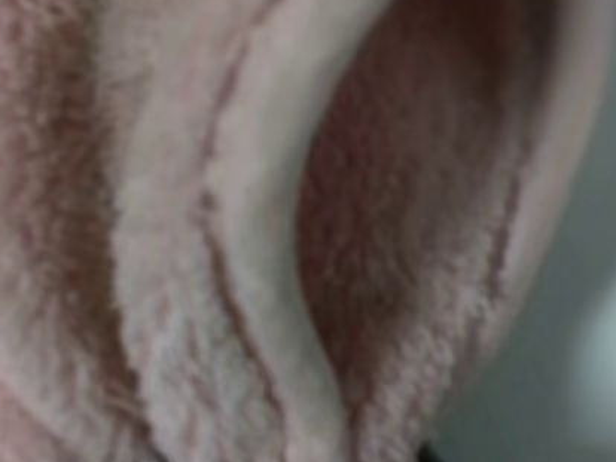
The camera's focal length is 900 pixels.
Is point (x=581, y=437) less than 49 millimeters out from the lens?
nope
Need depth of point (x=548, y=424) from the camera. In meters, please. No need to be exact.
Somewhere near 0.11 meters.
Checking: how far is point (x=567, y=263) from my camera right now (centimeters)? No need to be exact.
Maybe 10 centimeters.
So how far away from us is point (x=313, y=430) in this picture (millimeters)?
It's roughly 90 millimeters from the lens.
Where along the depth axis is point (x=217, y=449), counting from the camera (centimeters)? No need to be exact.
Roughly 9 centimeters.
